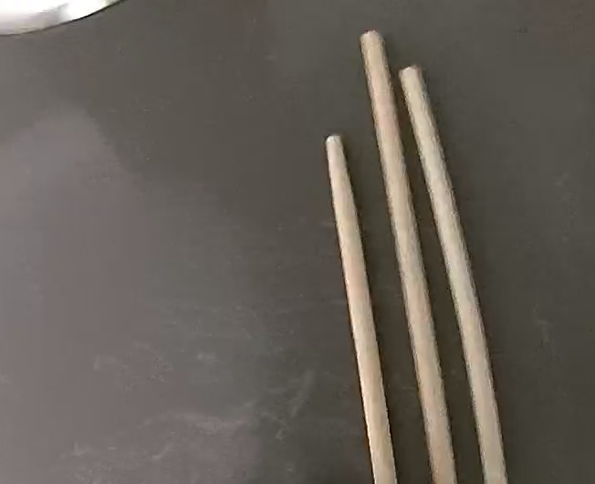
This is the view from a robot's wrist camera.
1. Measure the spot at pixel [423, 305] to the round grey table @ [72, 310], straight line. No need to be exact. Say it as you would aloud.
Nine centimetres.
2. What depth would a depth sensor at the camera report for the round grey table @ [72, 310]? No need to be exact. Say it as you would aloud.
Fourteen centimetres.
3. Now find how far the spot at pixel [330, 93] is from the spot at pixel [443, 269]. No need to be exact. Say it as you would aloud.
Six centimetres.
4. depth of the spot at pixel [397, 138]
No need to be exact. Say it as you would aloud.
Fourteen centimetres.
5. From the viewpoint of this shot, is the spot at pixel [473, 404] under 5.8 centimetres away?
Nope.
